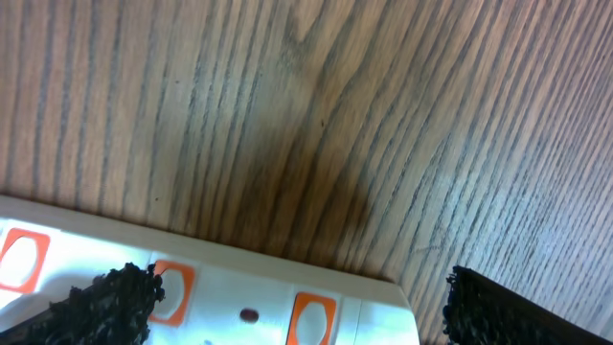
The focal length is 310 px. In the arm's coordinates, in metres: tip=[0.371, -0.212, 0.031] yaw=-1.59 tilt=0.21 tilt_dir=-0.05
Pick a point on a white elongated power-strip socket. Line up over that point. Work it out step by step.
White elongated power-strip socket: at (247, 297)
Spot straight below the gripper: (303, 233)
Offset right in the picture ≈ -0.021 m
Offset up in the picture ≈ -0.015 m
Picture right, in the arm's axes = (cos(yaw), sin(yaw)) = (cos(-1.59), sin(-1.59)) = (-0.019, -1.000)
Picture up, in the arm's axes = (-sin(yaw), cos(yaw)) = (1.000, -0.019)
Move = offset right · picture right + offset up · picture up = -0.021 · (-0.019, -1.000) + (-0.015) · (1.000, -0.019) = (-0.015, 0.021) m
New position = tip + move = (0.371, -0.212) + (-0.015, 0.021) = (0.356, -0.191) m
Distance to move = √((-0.015)² + 0.021²) = 0.026 m
Already lined up (within 0.02 m)? 0.026 ≥ 0.02, so no
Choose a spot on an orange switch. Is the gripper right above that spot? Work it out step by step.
Orange switch: at (313, 311)
Spot straight below the gripper: (303, 233)
Offset right in the picture ≈ 0.003 m
Offset up in the picture ≈ -0.021 m
Picture right, in the arm's axes = (cos(yaw), sin(yaw)) = (cos(-1.59), sin(-1.59)) = (-0.019, -1.000)
Picture up, in the arm's axes = (-sin(yaw), cos(yaw)) = (1.000, -0.019)
Move = offset right · picture right + offset up · picture up = 0.003 · (-0.019, -1.000) + (-0.021) · (1.000, -0.019) = (-0.021, -0.003) m
New position = tip + move = (0.371, -0.212) + (-0.021, -0.003) = (0.350, -0.215) m
Distance to move = √((-0.021)² + (-0.003)²) = 0.021 m
Lined up (within 0.02 m)? 0.021 ≥ 0.02, so no
